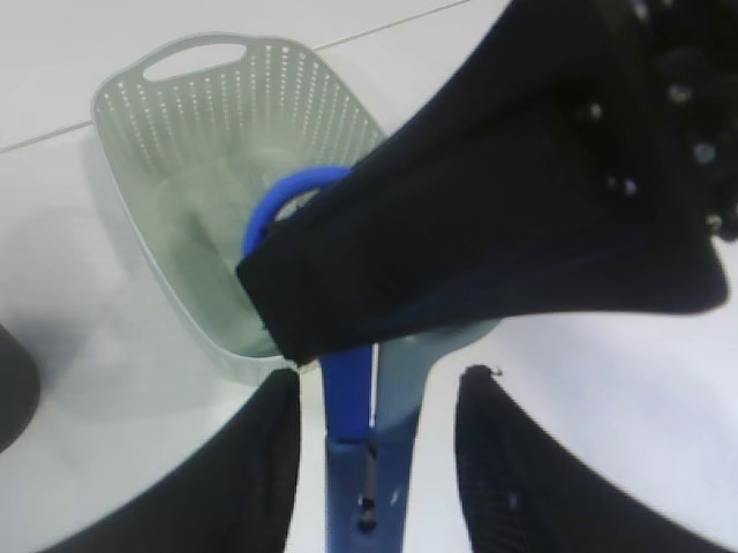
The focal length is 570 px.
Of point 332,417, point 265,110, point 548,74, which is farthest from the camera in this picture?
point 265,110

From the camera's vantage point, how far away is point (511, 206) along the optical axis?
0.082 meters

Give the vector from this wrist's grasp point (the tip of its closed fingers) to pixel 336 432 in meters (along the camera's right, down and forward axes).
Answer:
(-0.009, 0.004, -0.003)

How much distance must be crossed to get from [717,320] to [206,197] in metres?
0.408

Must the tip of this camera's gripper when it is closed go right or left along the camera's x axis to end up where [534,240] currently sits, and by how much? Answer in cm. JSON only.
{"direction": "right", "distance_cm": 2.2}

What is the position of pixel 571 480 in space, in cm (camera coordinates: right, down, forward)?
(2.7, 3.0, 7.7)

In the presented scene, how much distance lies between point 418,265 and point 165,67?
18.48 inches

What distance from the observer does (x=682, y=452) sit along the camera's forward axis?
0.388 meters

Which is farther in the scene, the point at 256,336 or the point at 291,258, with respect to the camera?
the point at 256,336

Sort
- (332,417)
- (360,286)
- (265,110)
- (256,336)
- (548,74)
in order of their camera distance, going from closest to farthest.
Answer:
(548,74), (360,286), (332,417), (256,336), (265,110)

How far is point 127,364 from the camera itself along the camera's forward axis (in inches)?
14.25

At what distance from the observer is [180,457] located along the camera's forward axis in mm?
338

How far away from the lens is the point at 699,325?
1.457 feet

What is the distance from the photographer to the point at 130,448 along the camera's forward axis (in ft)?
1.104

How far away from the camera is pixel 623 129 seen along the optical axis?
7.4 cm

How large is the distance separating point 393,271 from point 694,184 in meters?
0.044

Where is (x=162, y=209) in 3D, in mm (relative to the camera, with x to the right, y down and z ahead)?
(-154, -37, 421)

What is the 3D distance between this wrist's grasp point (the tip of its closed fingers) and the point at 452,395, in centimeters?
27.5

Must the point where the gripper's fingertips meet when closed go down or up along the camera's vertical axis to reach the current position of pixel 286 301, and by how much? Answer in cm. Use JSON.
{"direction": "up", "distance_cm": 2.4}

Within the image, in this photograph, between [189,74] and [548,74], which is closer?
[548,74]

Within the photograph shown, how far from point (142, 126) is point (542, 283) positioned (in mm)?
373

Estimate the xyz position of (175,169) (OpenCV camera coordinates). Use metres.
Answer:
(-0.149, -0.068, 0.436)

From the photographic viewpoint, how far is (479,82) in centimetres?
8.0

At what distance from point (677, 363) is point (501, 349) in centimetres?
13.5

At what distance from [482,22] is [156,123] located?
0.360 meters

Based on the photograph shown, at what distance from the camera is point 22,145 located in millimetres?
434
